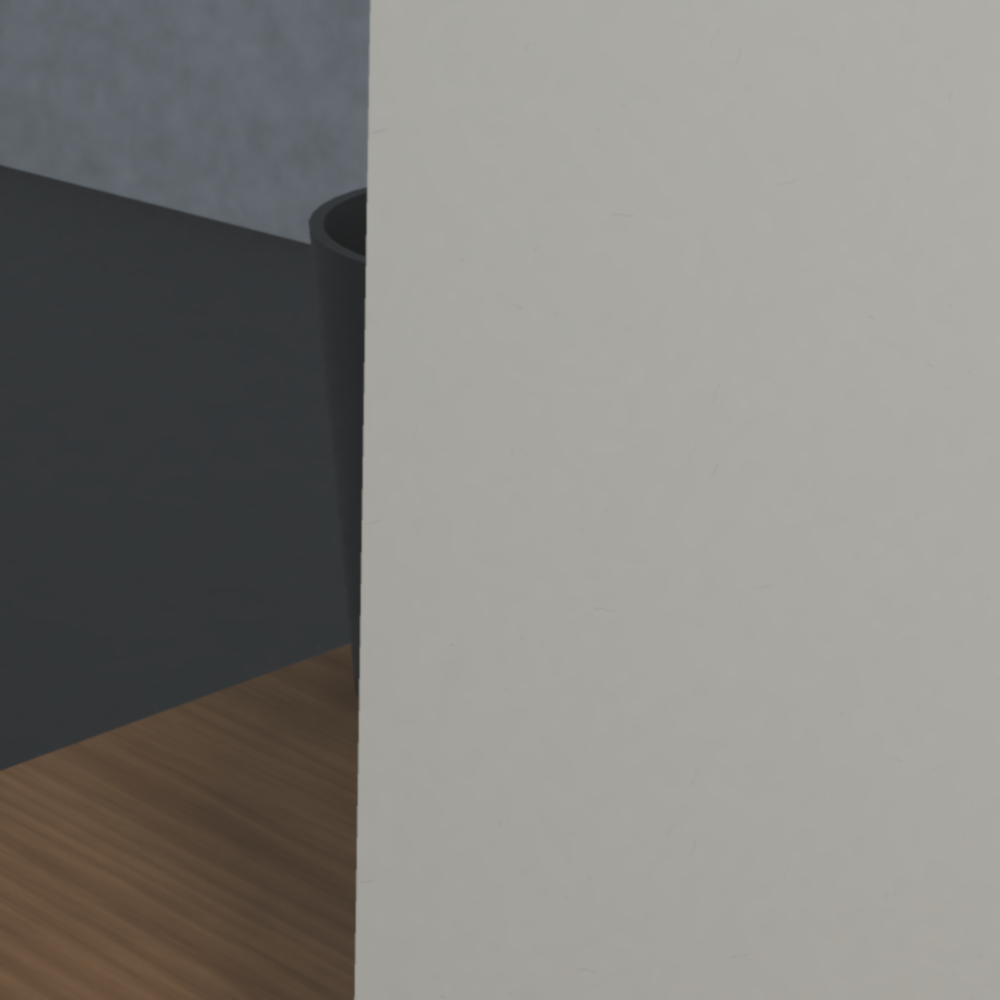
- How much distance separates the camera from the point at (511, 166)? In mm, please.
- 445mm
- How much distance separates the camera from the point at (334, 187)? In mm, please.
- 4175mm
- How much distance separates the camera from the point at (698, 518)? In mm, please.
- 453mm
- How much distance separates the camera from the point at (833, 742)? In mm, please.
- 458mm
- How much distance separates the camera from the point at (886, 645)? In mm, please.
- 450mm
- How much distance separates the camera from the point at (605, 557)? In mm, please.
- 460mm
